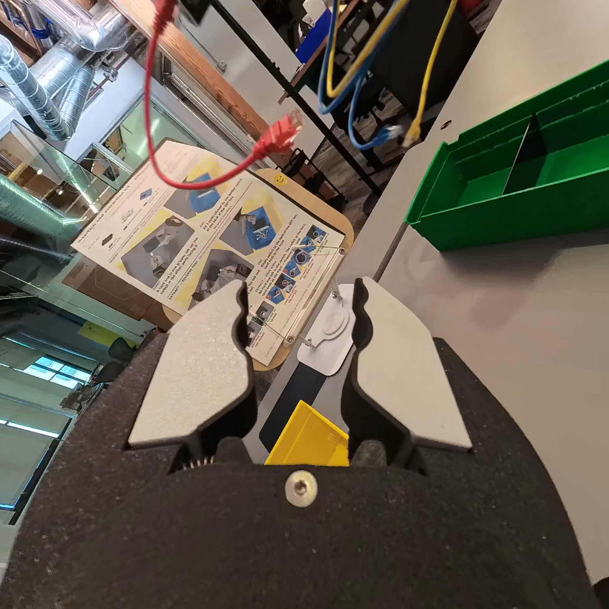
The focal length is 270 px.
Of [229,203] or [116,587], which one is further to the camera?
[229,203]

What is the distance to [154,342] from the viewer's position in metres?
0.09

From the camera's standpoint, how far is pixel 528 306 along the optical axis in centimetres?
35.4

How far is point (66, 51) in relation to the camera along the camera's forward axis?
242.6 centimetres

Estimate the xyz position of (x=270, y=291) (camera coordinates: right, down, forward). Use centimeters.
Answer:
(-6.0, -2.4, 48.7)

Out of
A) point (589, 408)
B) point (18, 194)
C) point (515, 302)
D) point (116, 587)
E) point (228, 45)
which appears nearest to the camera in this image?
point (116, 587)

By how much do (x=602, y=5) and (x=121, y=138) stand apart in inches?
187.60

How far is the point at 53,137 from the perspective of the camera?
2560 mm

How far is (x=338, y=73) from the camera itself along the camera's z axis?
2.54 metres

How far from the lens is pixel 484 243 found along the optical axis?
450 millimetres

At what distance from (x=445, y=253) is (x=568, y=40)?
63.6 cm

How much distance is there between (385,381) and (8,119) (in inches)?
122.92

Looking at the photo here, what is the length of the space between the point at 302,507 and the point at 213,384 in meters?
0.04

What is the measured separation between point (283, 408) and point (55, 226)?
20.001ft

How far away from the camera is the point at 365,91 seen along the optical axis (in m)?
2.59

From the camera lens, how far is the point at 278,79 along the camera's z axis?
1.71 meters

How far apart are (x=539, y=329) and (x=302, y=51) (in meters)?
2.59

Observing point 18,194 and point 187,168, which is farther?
point 18,194

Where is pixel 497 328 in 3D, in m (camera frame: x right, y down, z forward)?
(0.263, 0.032, 0.368)

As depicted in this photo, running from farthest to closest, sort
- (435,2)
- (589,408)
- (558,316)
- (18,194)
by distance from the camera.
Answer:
(18,194) → (435,2) → (558,316) → (589,408)

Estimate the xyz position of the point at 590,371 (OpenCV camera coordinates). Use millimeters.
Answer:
(294, 69, 278)

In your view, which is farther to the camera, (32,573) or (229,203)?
(229,203)

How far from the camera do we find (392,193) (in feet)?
2.58
